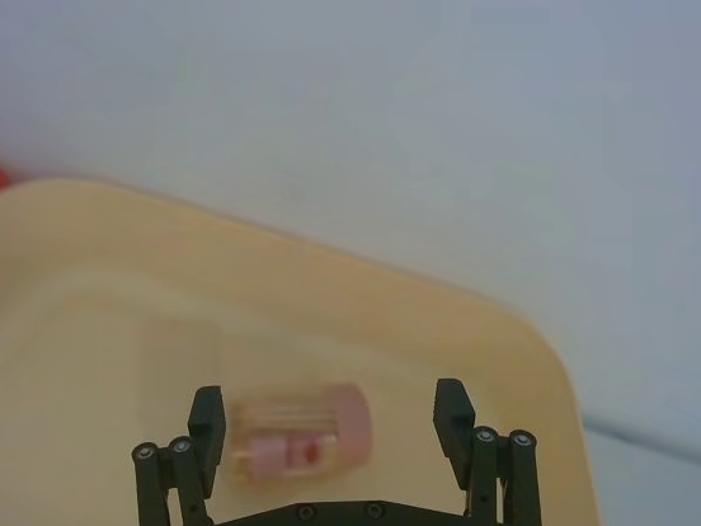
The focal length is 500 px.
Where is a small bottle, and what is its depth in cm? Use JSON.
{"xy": [301, 438], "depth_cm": 27.9}
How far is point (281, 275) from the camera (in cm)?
32.2
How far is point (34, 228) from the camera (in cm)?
31.0
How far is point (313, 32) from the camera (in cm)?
21.9
